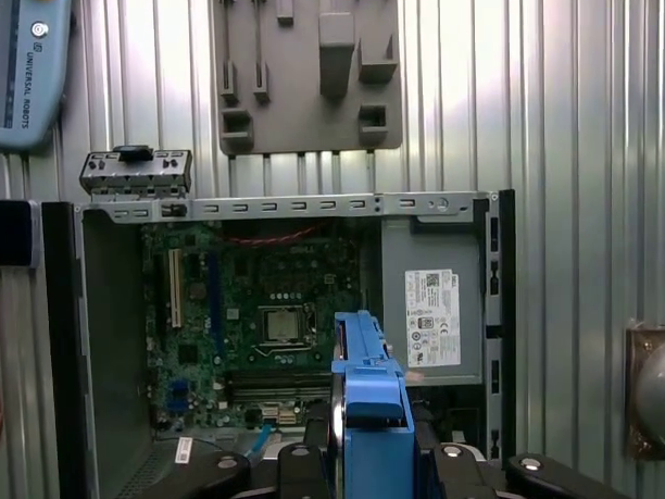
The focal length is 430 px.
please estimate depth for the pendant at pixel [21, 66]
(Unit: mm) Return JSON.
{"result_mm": 453}
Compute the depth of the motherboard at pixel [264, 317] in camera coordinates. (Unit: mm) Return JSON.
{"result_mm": 481}
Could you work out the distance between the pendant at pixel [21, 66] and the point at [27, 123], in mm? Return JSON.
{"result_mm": 59}
